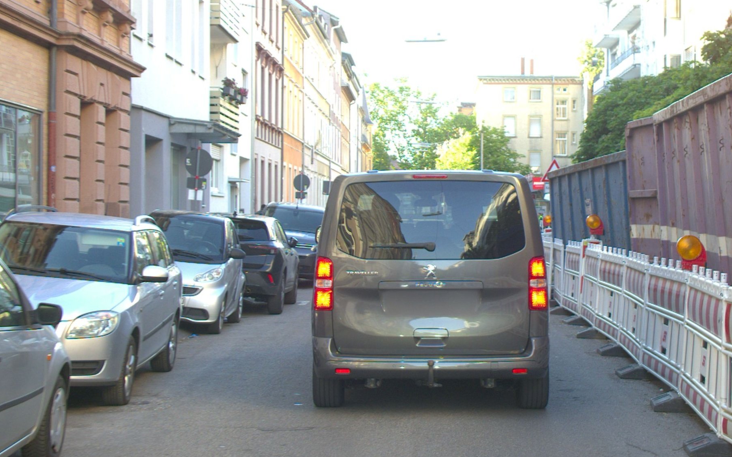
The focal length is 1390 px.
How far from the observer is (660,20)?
6168 cm

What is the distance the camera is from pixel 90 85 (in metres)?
22.5

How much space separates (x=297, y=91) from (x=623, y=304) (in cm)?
4549

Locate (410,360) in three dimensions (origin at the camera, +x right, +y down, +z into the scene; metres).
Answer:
(0.32, 0.95, 10.11)

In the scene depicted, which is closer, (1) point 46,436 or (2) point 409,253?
(1) point 46,436

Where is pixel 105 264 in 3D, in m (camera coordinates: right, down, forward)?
(-2.52, 0.35, 13.49)

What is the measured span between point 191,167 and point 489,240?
22731 mm

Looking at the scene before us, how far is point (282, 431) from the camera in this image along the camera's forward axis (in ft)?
32.9

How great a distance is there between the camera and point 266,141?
48648 mm

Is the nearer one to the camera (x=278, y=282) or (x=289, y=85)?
(x=278, y=282)

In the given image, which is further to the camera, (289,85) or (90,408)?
(289,85)

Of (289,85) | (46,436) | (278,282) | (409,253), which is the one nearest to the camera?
(46,436)

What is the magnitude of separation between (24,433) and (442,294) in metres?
3.56

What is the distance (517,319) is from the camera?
10.1 metres

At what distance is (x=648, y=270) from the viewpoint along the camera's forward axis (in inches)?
560

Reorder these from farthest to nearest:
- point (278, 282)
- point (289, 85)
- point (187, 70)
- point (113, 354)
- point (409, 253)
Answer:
point (289, 85)
point (187, 70)
point (278, 282)
point (113, 354)
point (409, 253)

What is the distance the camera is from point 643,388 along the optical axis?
41.9ft

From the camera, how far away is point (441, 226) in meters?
10.2

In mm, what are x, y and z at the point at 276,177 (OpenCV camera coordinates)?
(-3373, -1911, 52736)

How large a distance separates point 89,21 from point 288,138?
33713 mm

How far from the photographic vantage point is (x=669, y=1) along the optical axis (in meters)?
58.7

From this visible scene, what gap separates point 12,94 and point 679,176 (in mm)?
9594

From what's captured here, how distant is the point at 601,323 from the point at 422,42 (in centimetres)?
2594
